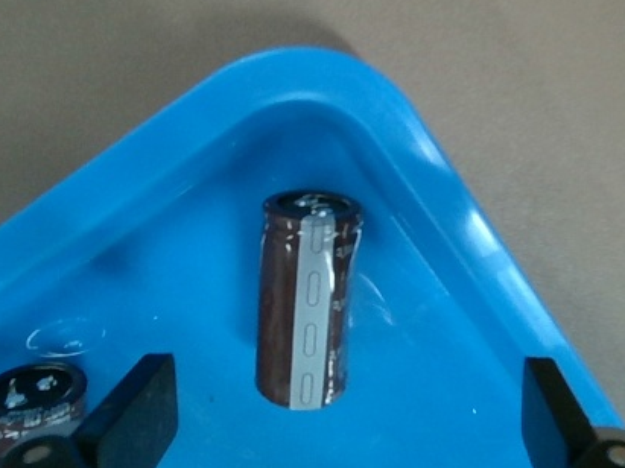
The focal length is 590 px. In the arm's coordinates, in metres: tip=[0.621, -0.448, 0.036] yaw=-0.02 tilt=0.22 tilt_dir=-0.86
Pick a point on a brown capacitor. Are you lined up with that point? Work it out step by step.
Brown capacitor: at (307, 295)
Going straight down, the gripper lands at: (346, 364)
Gap right in the picture: about -0.010 m
Gap up in the picture: about 0.025 m
Picture right, in the arm's axes = (cos(yaw), sin(yaw)) = (cos(-0.02), sin(-0.02)) = (1.000, -0.020)
Picture up, in the arm's axes = (-sin(yaw), cos(yaw)) = (0.020, 1.000)
Move = gap right * picture right + gap up * picture up = -0.010 * (1.000, -0.020) + 0.025 * (0.020, 1.000) = (-0.009, 0.025) m
New position = tip + move = (0.621, -0.448) + (-0.009, 0.025) = (0.612, -0.423) m
Length of the move = sqrt((-0.009)^2 + 0.025^2) = 0.027 m
Lined up (within 0.02 m)? 0.027 >= 0.02, so no
